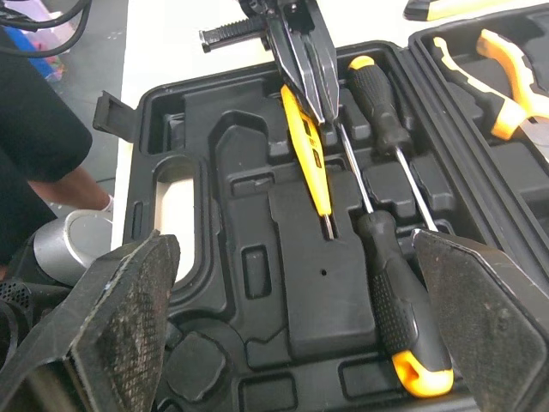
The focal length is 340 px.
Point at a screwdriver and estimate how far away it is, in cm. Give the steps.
Position in the image: (305, 141)
Edge pixels: (300, 164), (323, 157)
Apparent size = sqrt((323 - 300)^2 + (164 - 157)^2) = 24 px
Actual size: about 1.5 cm
Depth = focal length * actual size / apparent size = 340 * 1.5 / 24 = 21.2 cm
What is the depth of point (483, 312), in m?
0.069
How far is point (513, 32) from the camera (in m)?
0.237
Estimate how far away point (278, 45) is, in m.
0.201
